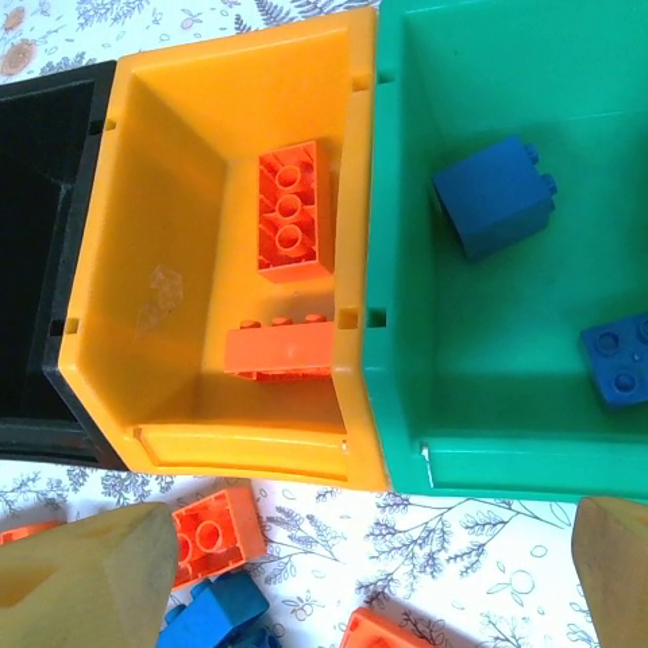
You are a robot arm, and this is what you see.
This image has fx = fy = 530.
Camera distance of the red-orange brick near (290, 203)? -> 25.6 centimeters.
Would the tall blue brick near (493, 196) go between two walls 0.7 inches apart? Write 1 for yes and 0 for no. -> 0
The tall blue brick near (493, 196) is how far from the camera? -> The depth is 21.1 centimeters.
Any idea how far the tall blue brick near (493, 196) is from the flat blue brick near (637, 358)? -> 8.2 centimeters or so.
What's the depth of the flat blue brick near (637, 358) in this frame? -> The flat blue brick near (637, 358) sits about 19.3 centimeters away.
